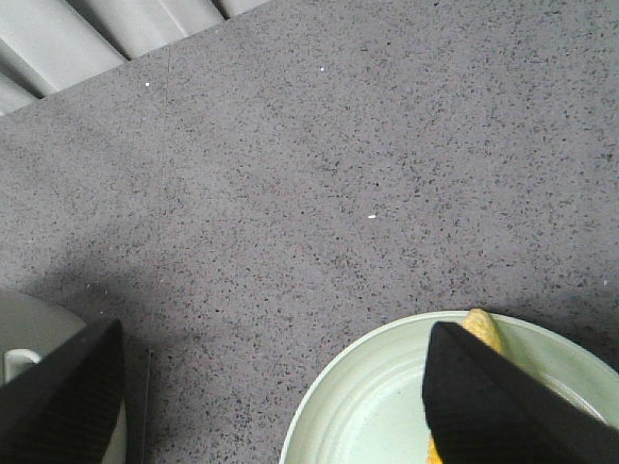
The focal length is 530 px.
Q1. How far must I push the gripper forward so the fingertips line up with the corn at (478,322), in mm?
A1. Roughly 134 millimetres.

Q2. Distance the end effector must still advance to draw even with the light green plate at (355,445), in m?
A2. Roughly 0.136 metres.

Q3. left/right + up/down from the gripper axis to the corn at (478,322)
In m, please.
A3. Right: 0.103 metres, then down: 0.072 metres.

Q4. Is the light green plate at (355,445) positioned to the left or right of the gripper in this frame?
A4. Right.

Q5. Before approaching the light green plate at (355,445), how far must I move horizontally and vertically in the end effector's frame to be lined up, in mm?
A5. Right: 44 millimetres, then down: 154 millimetres.

